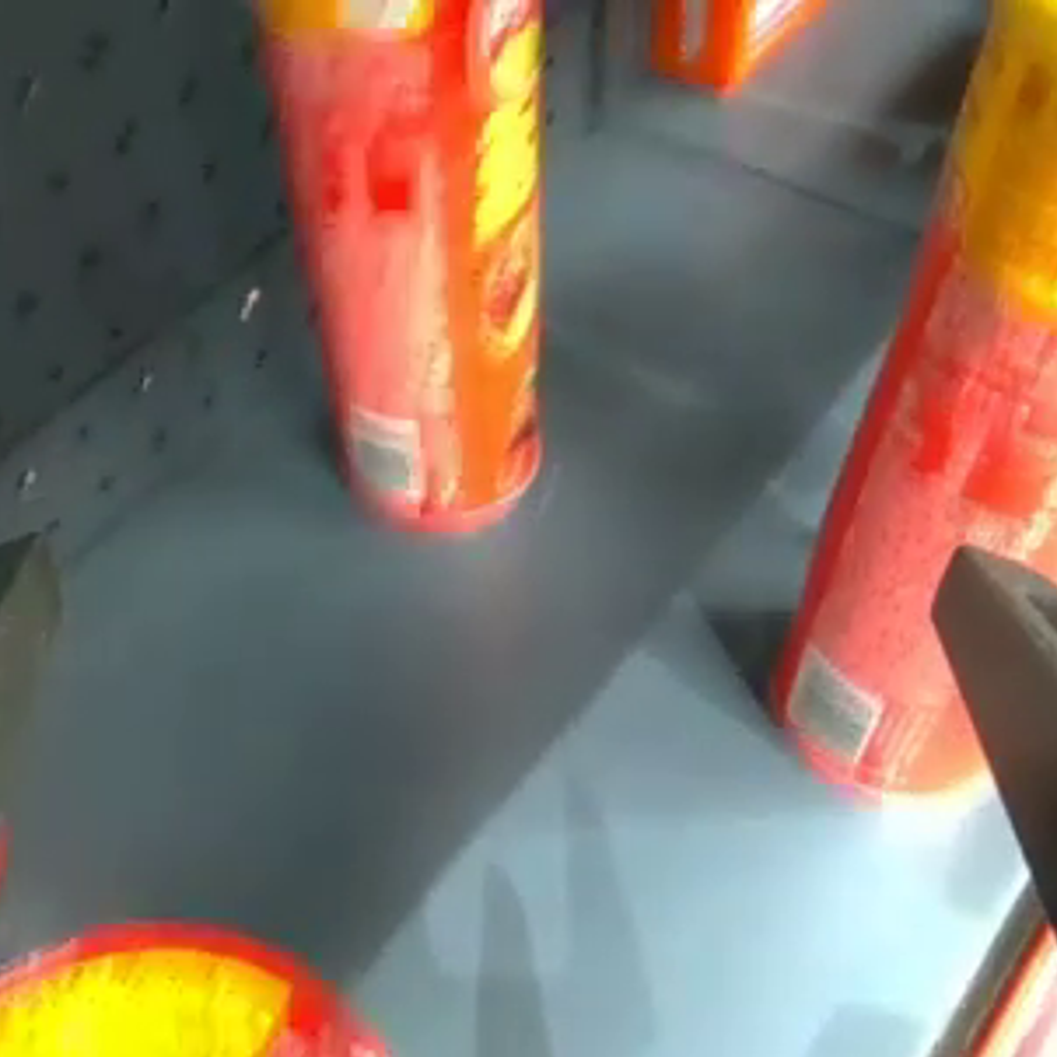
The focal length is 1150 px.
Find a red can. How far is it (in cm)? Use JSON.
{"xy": [400, 75], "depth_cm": 25.6}
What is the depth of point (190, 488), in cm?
39.4
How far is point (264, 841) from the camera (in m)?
0.310
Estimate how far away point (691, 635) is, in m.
0.336
